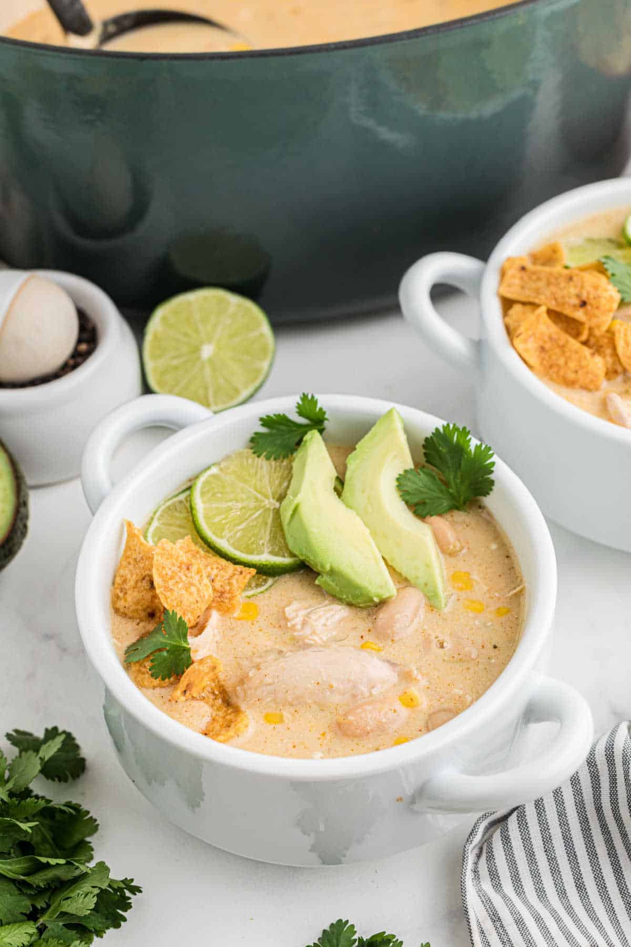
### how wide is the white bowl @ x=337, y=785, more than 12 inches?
No.

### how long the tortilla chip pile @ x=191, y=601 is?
Approximately 2.7 inches.

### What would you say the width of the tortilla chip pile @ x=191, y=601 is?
Approximately 1.5 inches.

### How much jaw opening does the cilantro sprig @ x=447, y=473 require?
Approximately 1.1 inches.

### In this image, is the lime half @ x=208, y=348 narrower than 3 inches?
Yes.

